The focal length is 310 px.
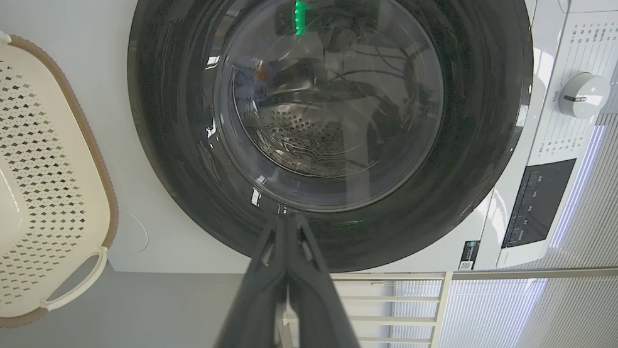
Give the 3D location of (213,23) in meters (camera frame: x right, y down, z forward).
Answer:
(-0.101, -0.159, 0.315)

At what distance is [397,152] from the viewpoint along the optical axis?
0.401 metres

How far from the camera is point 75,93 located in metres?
0.379

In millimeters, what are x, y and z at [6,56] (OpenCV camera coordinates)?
(-316, -123, 290)

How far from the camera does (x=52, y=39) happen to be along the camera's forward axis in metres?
0.347

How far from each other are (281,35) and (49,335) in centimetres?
55.1

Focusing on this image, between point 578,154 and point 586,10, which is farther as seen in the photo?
point 578,154

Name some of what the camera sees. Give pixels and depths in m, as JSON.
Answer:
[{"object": "washing machine", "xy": [70, 12], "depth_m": 0.330}, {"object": "steel drum", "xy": [302, 138], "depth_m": 0.416}, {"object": "white dial", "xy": [583, 93], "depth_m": 0.332}, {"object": "basket", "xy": [81, 132], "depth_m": 0.379}, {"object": "door", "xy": [176, 106], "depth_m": 0.346}]

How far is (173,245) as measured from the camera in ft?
1.655

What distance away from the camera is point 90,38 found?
0.344 m

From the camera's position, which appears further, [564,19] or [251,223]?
[251,223]

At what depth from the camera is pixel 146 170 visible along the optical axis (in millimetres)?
435

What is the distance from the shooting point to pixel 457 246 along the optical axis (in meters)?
0.468

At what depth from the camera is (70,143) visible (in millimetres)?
382

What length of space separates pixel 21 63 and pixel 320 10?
0.335 meters

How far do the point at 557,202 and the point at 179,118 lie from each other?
1.686 ft

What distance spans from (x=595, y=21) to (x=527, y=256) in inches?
13.76
